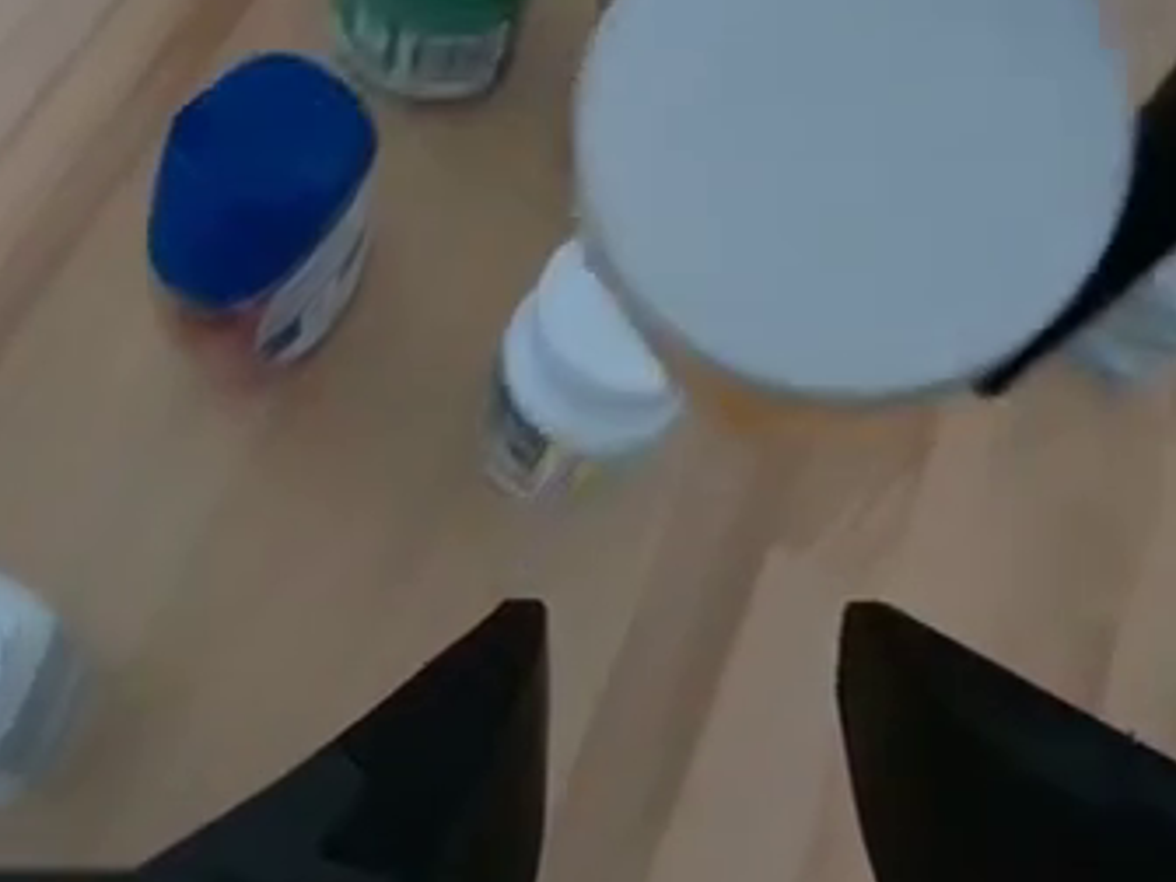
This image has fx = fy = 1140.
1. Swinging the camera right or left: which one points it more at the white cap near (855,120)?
right
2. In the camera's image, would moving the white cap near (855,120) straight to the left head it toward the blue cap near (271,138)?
yes
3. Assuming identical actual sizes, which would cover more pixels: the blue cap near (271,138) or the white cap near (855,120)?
the white cap
